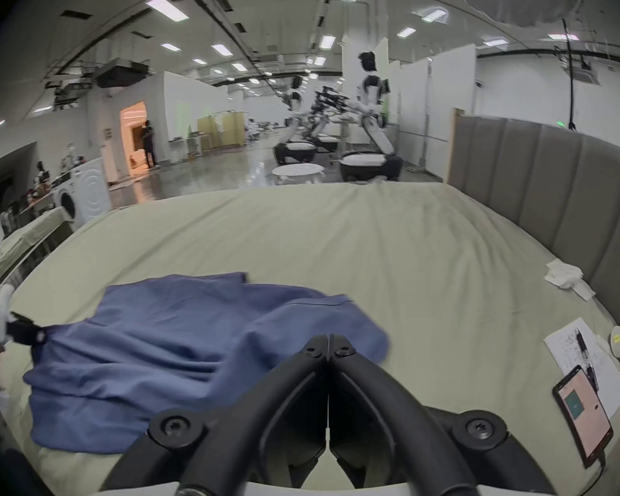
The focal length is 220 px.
Could you work out the distance between the spot at x=391, y=337 and the spot at x=163, y=289? (Unit: inches) A rough figure will do.
Answer:
16 inches
Could you work out the distance between the spot at x=497, y=275 and the spot at x=453, y=237? (Unit: inches) A rough figure will do.
Answer:
6 inches
Could you work out the distance between the spot at x=169, y=97 and the spot at x=155, y=361? (Unit: inches) A rough figure will do.
Answer:
305 inches
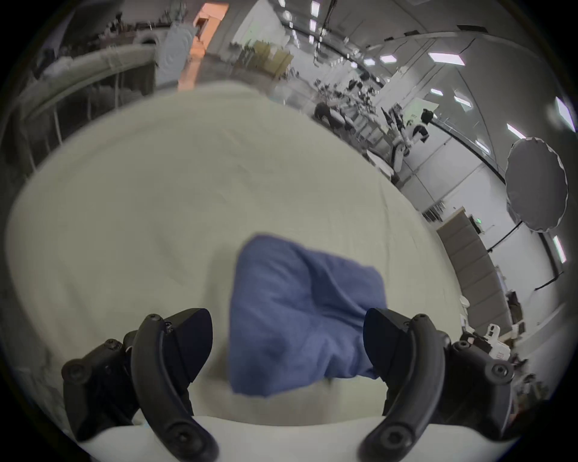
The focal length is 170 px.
Could you work out the distance between the spot at x=256, y=146 and the spot at x=159, y=168? (Unit: inches) A rough figure will do.
Answer:
9 inches
Could you work out the distance between the spot at x=237, y=214 and the spot at x=296, y=190? (Unit: inches) A rough figure will do.
Answer:
6 inches
Could you work out the distance between the spot at x=209, y=255 and the spot at x=390, y=211? (Unit: inches) A rough figure will do.
Answer:
27 inches
